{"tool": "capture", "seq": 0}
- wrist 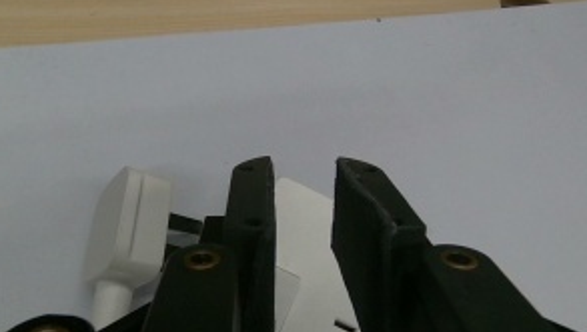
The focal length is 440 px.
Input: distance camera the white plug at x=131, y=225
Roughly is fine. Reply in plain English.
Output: It's about 13 cm away.
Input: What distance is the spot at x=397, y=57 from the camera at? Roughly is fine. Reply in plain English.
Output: Roughly 24 cm.
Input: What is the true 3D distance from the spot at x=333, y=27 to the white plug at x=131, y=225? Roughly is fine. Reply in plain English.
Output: About 16 cm.
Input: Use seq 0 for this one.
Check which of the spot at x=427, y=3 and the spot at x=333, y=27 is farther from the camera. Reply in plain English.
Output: The spot at x=427, y=3 is further away.
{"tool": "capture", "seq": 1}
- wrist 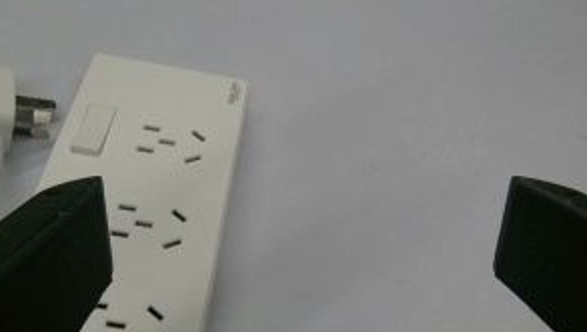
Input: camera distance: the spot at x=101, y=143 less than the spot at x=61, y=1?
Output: Yes.
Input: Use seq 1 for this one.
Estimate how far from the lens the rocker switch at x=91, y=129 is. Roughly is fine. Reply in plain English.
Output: Looks like 21 cm.
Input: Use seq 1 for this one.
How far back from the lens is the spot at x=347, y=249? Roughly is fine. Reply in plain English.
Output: Looks like 22 cm.
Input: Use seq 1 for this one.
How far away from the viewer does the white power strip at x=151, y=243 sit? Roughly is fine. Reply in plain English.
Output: It's about 18 cm away.
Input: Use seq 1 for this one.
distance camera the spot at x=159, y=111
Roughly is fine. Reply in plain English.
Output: Depth: 22 cm.
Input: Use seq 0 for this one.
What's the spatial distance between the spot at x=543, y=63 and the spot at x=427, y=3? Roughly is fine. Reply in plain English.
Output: Best guess: 9 cm.
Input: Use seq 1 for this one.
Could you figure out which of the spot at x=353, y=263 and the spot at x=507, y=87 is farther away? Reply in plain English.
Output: The spot at x=507, y=87.
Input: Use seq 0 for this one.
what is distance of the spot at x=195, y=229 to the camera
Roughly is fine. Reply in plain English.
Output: Its depth is about 16 cm.
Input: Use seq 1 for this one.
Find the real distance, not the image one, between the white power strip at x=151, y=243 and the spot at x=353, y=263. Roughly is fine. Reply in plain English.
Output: Just about 10 cm.
